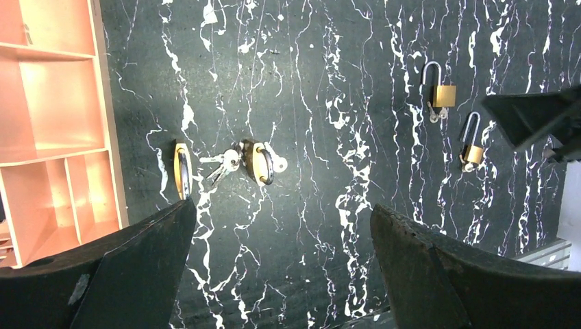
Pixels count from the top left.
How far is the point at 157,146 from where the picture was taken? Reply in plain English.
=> Measured from the camera, the point at 157,146 is 31.9 cm away.
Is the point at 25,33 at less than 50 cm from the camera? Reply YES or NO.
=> YES
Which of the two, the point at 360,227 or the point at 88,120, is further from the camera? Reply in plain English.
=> Measured from the camera, the farther of the point at 360,227 and the point at 88,120 is the point at 360,227.
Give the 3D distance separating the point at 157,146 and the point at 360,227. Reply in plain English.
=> The point at 360,227 lies at a distance from the point at 157,146 of about 29.9 cm.
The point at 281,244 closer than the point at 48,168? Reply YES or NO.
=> NO
